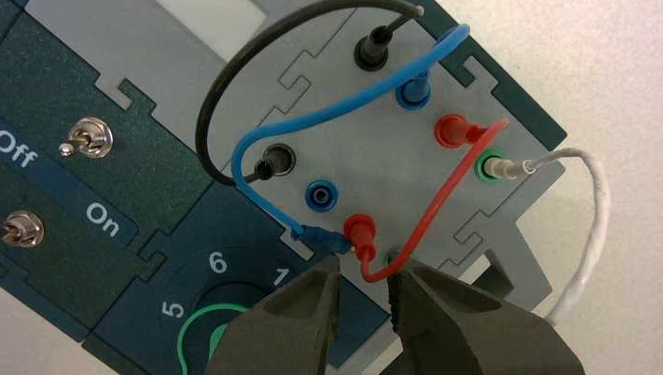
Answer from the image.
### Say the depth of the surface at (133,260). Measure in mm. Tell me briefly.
Approximately 180 mm.

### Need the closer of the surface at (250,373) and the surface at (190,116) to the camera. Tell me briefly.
Should be the surface at (250,373).

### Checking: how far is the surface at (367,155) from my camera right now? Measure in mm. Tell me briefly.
Somewhere near 168 mm.

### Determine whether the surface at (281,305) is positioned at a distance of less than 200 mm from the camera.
Yes

